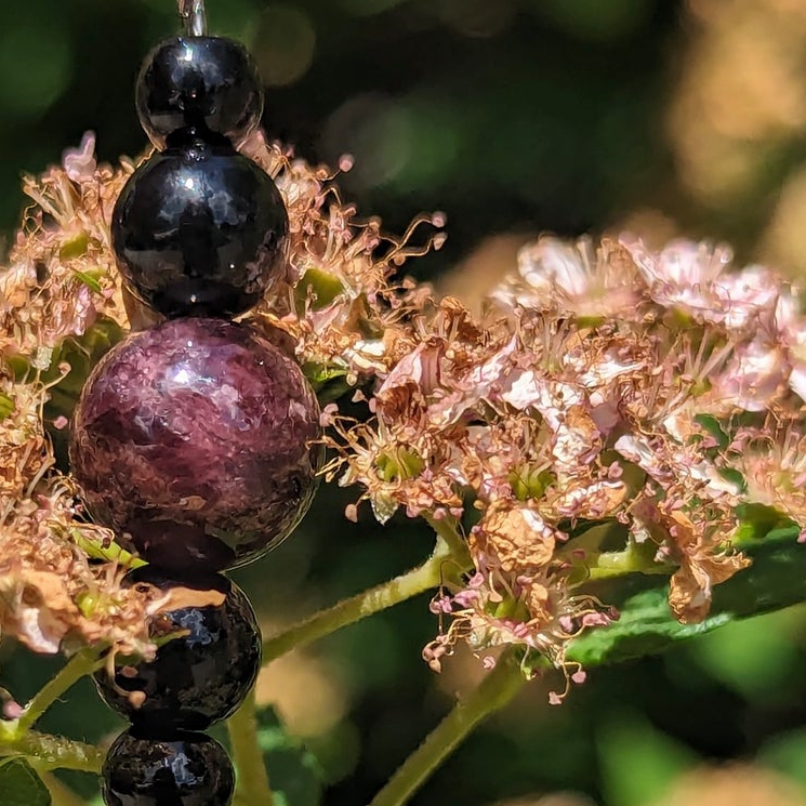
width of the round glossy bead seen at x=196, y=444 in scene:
10 millimetres
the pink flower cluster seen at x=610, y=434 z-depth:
101 millimetres
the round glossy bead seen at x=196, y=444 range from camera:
93 millimetres
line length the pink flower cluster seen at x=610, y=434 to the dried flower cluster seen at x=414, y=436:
9 millimetres
